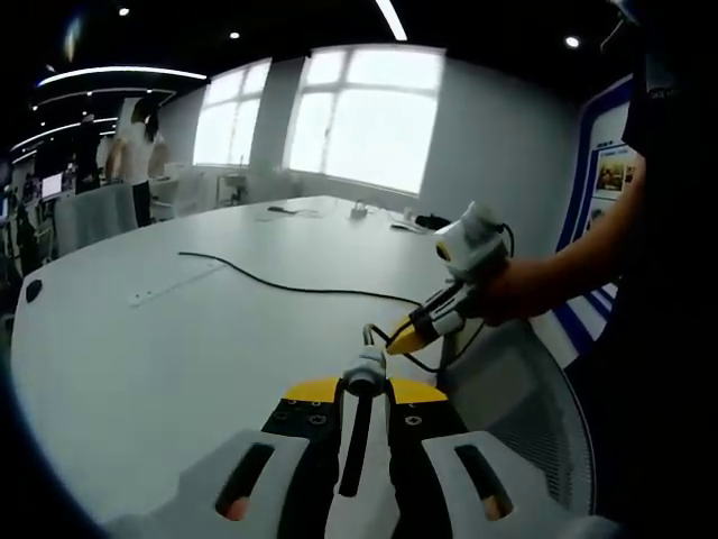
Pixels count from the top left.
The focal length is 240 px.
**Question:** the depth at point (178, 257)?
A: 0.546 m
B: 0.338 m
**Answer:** A

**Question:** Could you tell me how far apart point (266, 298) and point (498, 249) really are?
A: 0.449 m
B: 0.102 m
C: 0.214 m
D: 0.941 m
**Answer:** A

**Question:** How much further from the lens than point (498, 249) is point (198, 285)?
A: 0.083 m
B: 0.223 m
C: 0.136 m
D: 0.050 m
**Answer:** B

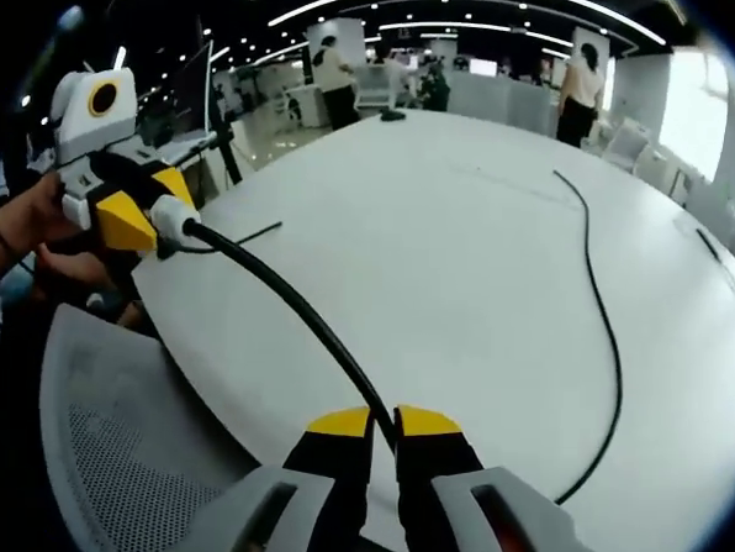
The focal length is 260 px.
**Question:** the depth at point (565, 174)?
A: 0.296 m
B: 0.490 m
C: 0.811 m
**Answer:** B

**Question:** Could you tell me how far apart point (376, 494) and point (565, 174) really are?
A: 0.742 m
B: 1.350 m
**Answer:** A

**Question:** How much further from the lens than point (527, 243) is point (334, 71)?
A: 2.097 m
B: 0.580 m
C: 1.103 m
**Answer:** A

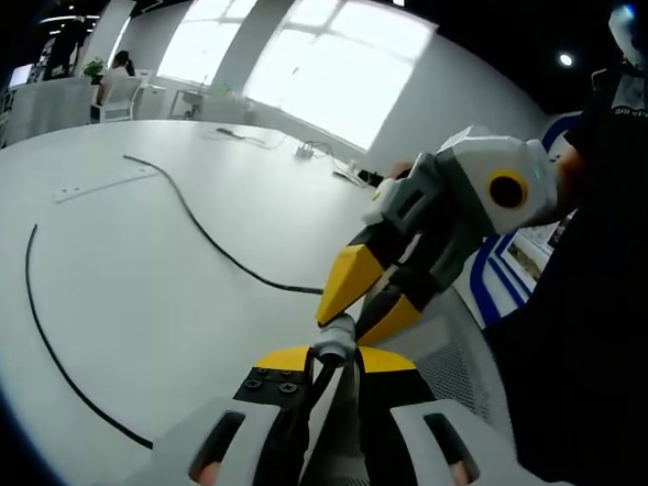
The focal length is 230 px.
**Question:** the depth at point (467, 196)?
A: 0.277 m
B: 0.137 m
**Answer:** B

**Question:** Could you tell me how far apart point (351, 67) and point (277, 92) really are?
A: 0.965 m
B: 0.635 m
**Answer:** A

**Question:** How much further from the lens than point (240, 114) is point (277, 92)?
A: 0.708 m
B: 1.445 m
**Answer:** A

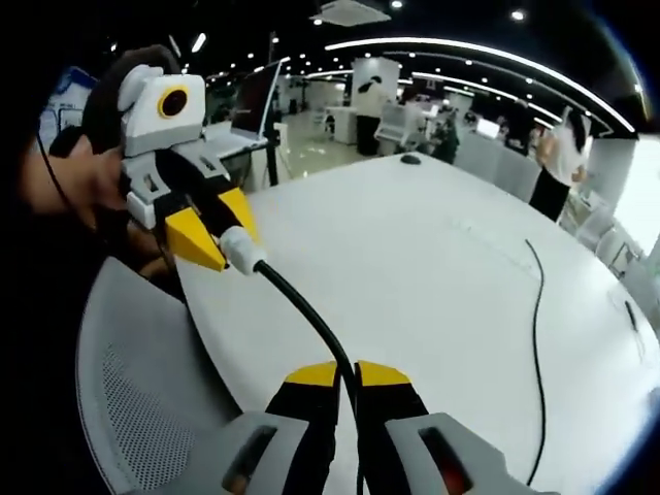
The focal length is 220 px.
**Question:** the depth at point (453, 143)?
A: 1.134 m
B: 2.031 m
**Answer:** B

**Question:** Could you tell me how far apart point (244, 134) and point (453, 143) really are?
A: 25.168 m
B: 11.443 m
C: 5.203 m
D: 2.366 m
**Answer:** D

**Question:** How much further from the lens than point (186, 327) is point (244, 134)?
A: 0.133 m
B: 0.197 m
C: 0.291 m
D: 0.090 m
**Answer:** C

